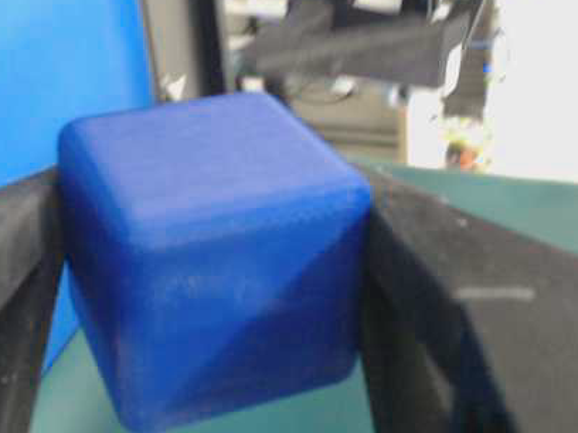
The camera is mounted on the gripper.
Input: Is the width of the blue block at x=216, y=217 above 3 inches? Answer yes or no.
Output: no
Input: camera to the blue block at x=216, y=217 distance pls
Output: 4.9 inches
